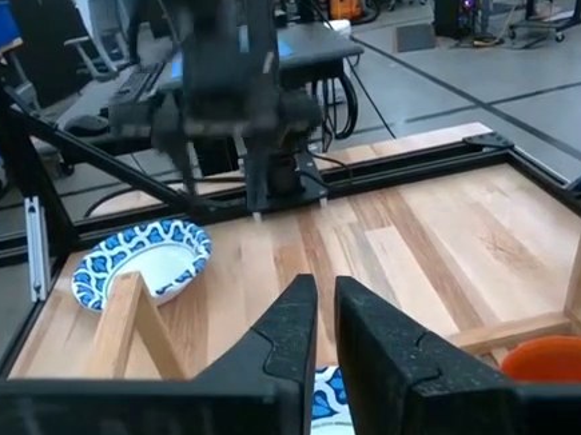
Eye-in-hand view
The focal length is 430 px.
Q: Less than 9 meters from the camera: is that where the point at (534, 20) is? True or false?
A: True
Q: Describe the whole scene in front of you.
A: Your dark gripper fingers reach over a wooden tabletop edged with a black frame, with a blue and white patterned bowl on the left, part of another blue and white item below the fingers, and an orange-red object at the right edge. Wooden pieces stand on both sides of the table, and a blurry dark robotic device is at the far side. Behind it is a room with a grey floor, a desk with a keyboard and mouse, chairs and cables.
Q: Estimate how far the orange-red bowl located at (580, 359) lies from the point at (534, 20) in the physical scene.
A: 5.86 meters
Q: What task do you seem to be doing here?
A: Possibly handling or racking dishes
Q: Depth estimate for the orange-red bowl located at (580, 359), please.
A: 0.33 meters
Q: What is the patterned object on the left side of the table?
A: A blue and white bowl
